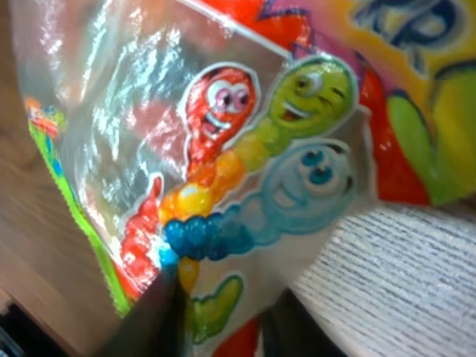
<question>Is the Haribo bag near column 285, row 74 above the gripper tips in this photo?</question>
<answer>Yes.</answer>
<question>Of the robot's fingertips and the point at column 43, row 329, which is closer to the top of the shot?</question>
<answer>The robot's fingertips are closer to the top edge than the point at column 43, row 329.</answer>
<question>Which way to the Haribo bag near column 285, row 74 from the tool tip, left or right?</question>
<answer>That's right.</answer>
